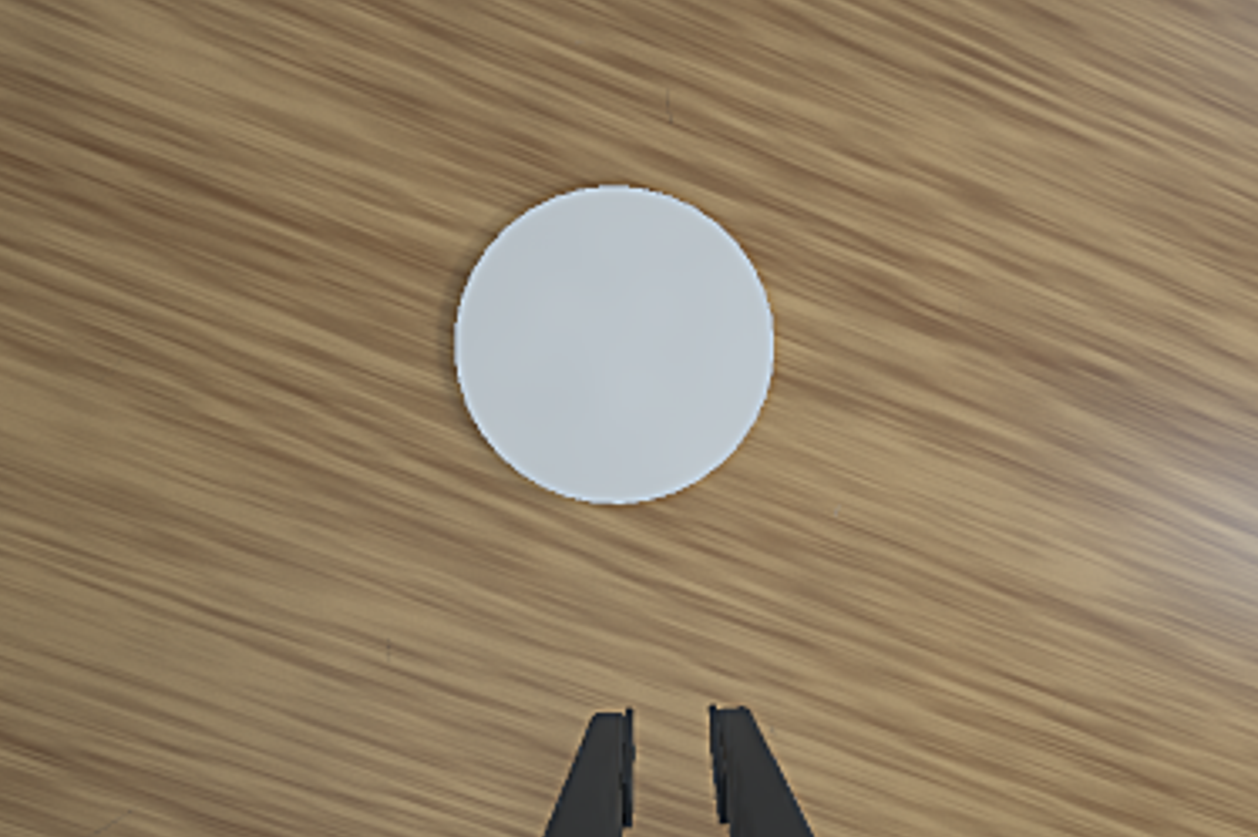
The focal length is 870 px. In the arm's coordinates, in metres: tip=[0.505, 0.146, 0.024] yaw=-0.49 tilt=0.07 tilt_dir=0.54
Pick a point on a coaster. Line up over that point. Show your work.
Coaster: pixel (613, 344)
Spot straight below the gripper: (647, 511)
Gap right in the image: about -0.007 m
Gap up in the image: about 0.047 m
Image right, in the arm's axes = (cos(yaw), sin(yaw)) = (cos(-0.49), sin(-0.49)) = (0.882, -0.471)
Image up, in the arm's axes = (-sin(yaw), cos(yaw)) = (0.471, 0.882)
Move = gap right * image right + gap up * image up = -0.007 * (0.882, -0.471) + 0.047 * (0.471, 0.882) = (0.016, 0.045) m
Goal = tip + move = (0.505, 0.146) + (0.016, 0.045) = (0.521, 0.191) m
Distance to move = sqrt(0.016^2 + 0.045^2) = 0.048 m
Lined up already (within 0.02 m)? 0.048 >= 0.02, so no
